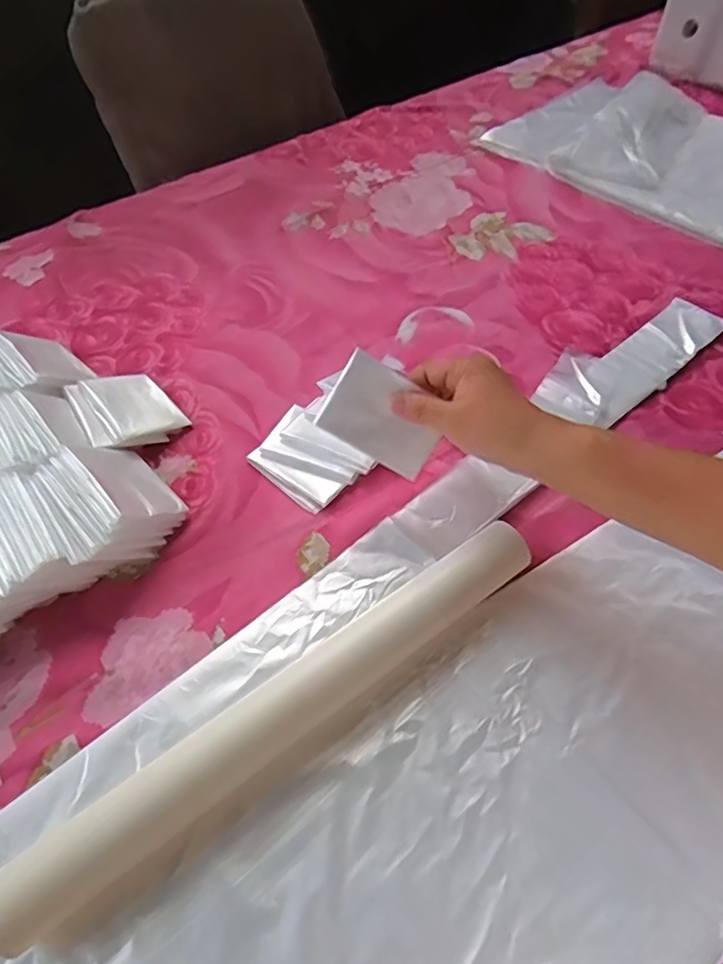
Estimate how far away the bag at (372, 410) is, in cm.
40.8
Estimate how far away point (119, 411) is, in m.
0.493
